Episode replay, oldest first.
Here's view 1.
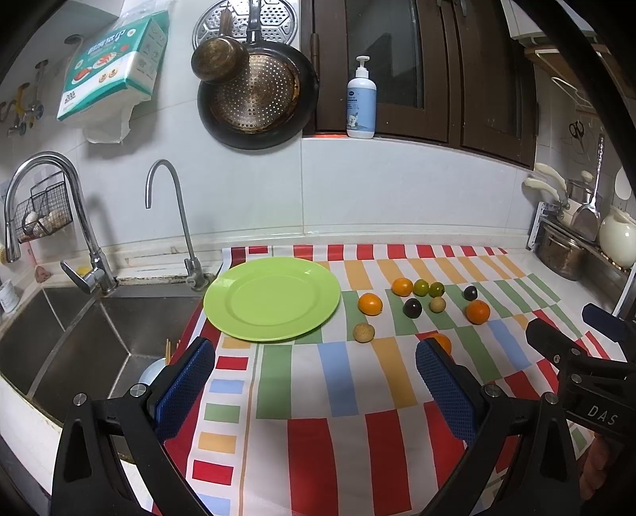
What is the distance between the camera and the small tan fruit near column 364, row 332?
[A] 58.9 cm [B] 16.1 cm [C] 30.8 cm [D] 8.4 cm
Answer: C
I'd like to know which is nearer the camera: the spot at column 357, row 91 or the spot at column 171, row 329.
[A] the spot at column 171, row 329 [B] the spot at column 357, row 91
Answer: B
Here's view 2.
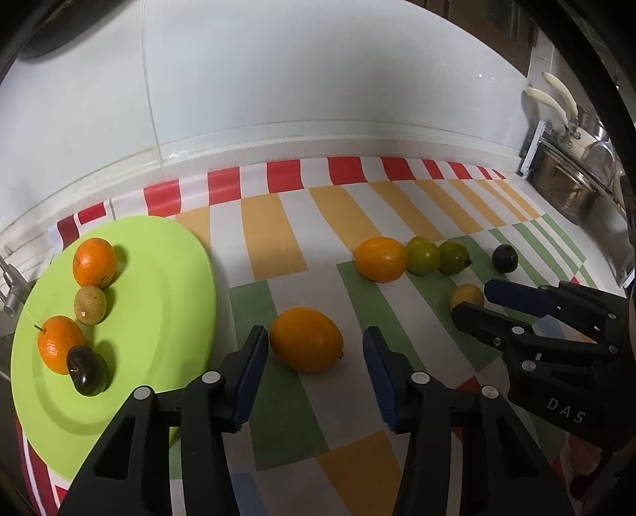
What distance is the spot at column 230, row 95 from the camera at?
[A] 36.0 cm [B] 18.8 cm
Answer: B
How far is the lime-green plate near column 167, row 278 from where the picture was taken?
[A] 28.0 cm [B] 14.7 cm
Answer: B
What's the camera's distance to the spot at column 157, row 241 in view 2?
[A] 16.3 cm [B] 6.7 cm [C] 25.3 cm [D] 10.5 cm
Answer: A
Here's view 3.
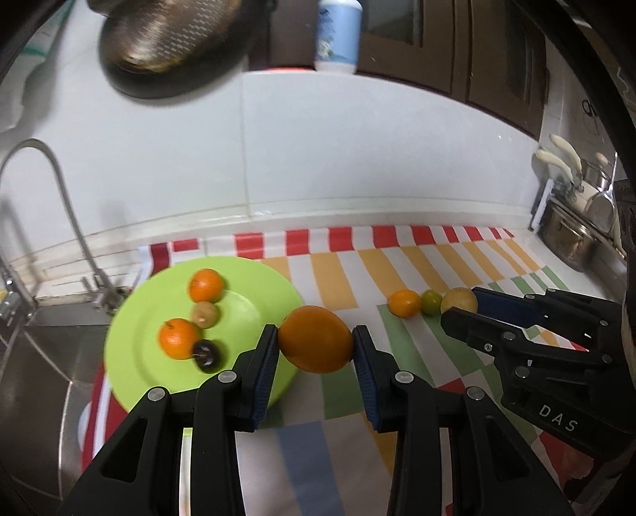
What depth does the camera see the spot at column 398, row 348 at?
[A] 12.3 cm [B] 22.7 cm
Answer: B
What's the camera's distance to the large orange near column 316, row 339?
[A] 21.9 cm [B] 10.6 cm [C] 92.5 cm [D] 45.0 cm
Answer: B
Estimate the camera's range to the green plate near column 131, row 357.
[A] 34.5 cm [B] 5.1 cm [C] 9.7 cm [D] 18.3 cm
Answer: D
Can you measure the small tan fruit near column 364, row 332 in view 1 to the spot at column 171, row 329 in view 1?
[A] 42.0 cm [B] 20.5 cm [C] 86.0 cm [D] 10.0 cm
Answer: A
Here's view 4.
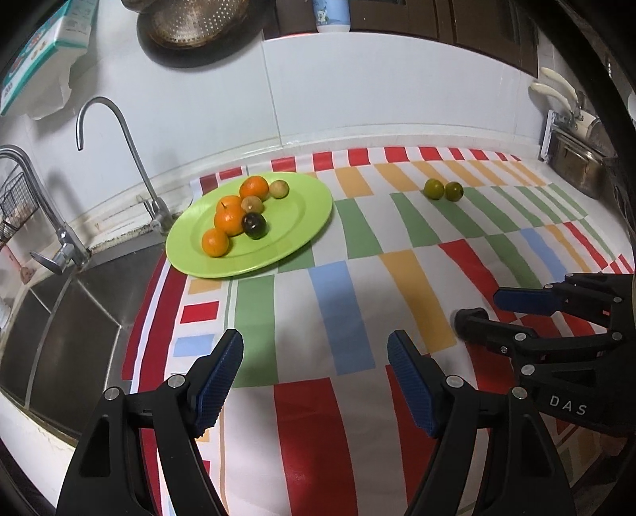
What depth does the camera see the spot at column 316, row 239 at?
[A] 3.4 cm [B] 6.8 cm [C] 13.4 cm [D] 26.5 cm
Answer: D
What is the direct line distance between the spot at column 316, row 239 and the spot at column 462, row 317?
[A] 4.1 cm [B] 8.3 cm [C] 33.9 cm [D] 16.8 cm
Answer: D
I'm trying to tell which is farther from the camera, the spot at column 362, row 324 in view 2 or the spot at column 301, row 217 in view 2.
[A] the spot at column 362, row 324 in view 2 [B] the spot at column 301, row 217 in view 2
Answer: B
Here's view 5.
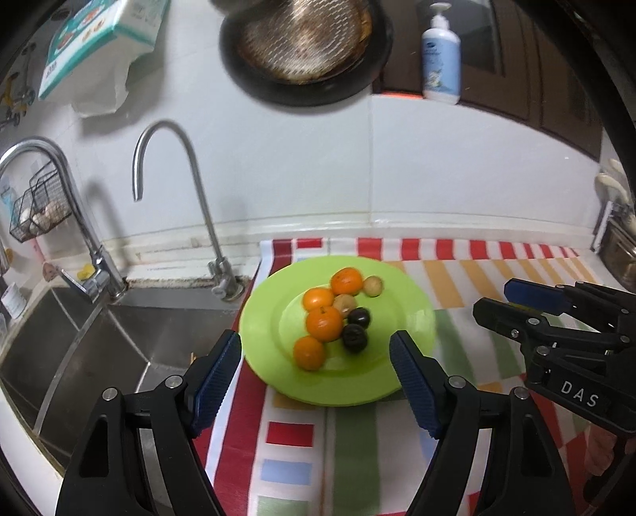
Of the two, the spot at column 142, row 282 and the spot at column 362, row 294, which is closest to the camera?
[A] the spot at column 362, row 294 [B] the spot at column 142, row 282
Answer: A
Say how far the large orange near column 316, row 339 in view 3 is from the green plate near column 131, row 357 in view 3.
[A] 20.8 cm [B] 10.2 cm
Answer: A
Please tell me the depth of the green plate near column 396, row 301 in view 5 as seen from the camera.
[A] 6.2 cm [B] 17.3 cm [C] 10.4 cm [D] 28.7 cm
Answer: D
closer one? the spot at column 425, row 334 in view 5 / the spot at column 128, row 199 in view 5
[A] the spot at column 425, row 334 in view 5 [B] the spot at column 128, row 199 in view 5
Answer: A
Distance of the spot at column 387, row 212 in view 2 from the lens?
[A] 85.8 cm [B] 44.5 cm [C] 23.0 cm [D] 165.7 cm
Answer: C
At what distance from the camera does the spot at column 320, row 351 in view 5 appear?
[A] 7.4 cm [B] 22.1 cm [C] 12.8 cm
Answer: B
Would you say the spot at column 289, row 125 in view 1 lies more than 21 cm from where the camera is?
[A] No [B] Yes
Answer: B
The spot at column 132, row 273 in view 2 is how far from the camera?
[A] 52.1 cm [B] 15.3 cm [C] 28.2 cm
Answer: B
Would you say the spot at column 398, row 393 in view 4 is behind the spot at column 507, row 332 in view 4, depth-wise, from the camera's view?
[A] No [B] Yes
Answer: B
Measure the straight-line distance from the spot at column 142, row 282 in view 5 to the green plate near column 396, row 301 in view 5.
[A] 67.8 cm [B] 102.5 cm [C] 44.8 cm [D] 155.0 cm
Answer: C
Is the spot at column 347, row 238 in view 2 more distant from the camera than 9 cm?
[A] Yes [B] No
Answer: A
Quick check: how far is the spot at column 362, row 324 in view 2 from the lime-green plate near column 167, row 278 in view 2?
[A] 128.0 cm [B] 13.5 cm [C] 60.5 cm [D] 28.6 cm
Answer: B
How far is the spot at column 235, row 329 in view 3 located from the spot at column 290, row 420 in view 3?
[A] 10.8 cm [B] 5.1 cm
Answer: A
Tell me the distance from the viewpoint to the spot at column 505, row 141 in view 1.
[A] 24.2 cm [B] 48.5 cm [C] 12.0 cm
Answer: B
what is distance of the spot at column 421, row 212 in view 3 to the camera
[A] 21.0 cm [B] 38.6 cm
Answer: B
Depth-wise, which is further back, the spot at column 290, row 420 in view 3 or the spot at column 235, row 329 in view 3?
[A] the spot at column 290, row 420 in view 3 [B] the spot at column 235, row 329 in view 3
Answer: B
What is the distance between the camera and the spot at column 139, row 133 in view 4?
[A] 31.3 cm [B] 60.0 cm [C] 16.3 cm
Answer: A
